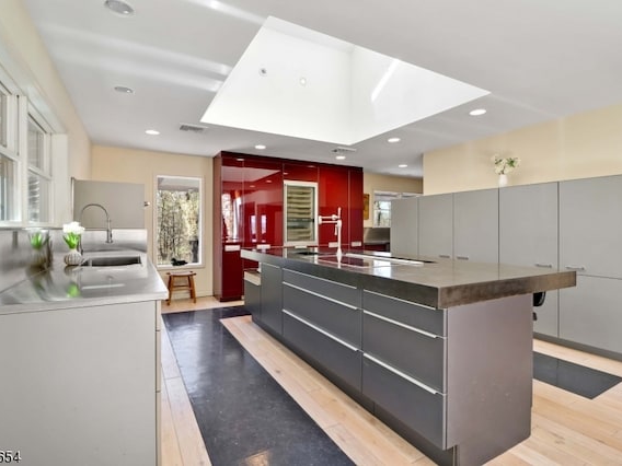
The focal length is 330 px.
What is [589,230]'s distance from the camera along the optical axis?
10.6 ft

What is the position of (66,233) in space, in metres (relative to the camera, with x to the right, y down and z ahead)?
(-1.84, 0.00, 2.49)

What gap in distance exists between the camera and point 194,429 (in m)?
2.03

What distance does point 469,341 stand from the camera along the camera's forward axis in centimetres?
163

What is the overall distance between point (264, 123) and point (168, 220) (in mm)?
2610

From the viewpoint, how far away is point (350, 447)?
184cm

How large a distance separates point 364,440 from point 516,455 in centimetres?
81

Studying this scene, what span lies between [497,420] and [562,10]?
7.87ft

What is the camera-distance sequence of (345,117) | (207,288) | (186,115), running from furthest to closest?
(207,288) > (345,117) > (186,115)

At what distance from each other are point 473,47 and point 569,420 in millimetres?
2603

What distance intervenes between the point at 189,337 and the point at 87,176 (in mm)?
2761

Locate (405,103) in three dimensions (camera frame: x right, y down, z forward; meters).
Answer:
(1.16, -1.59, 4.05)

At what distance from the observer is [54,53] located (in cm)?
244

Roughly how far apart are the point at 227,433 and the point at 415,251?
3.87 metres

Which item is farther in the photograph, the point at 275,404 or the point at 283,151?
the point at 283,151

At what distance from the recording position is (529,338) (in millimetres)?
1893

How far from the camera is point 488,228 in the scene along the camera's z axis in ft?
13.4

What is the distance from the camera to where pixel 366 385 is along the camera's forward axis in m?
2.10

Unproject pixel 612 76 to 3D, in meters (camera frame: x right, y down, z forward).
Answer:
(2.56, -1.34, 2.81)

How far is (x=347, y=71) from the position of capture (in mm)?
5011

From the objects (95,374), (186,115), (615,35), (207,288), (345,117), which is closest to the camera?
(95,374)

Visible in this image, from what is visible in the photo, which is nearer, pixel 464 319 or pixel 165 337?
pixel 464 319
